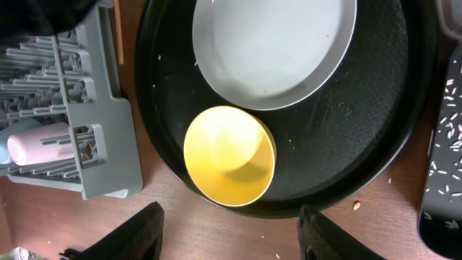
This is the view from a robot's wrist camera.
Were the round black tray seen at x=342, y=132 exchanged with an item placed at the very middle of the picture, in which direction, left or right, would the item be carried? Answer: right
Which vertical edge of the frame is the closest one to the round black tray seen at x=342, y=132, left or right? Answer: right
